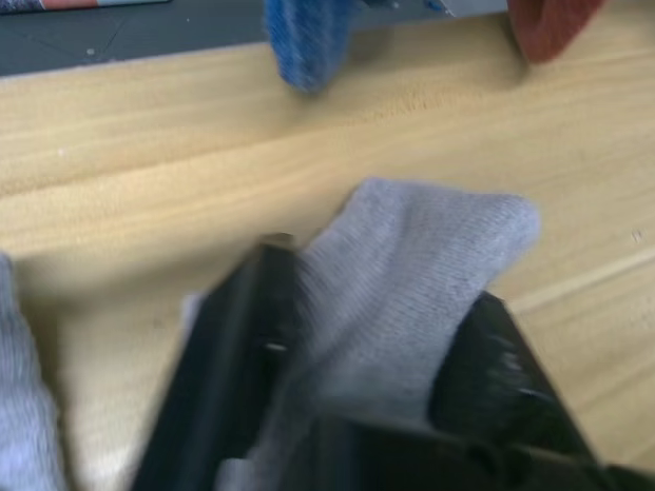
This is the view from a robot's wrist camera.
more distant: the point at (595,241) or the flat light grey sock at pixel (412,275): The point at (595,241)
range the flat light grey sock at pixel (412,275) to the point at (450,134): 8.5 cm
the point at (106,301) vs the point at (450,134) closest: The point at (106,301)
